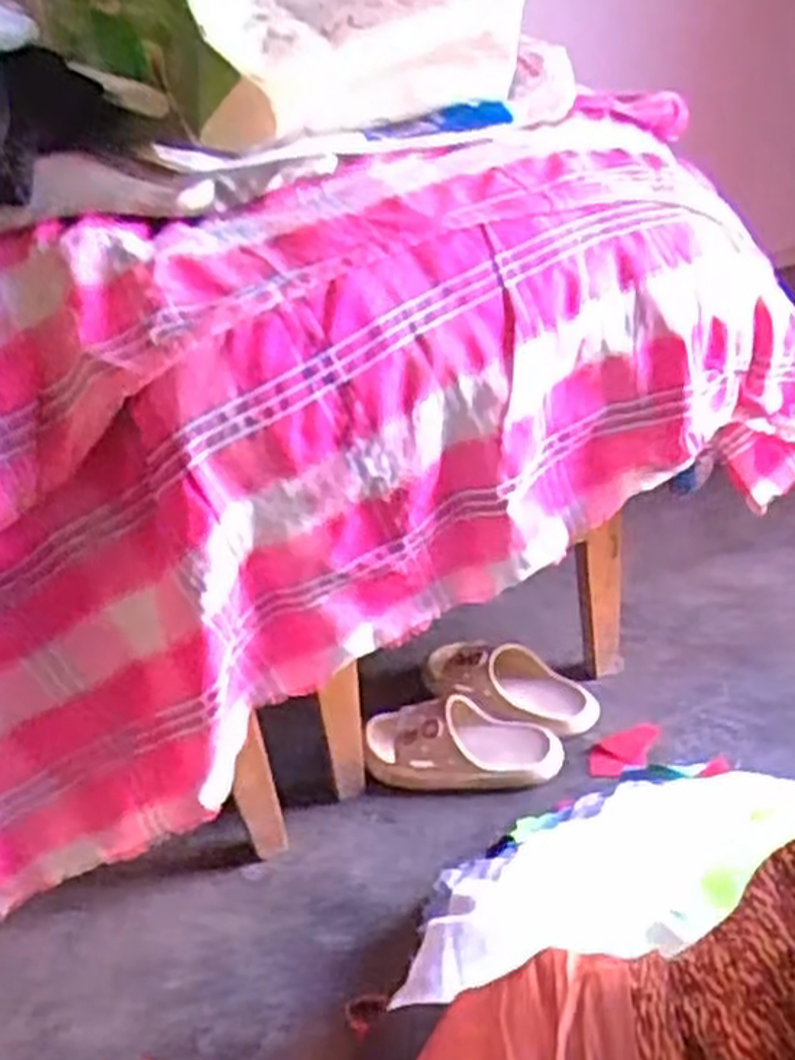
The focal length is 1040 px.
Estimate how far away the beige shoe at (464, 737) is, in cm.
115.8
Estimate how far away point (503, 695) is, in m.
1.213
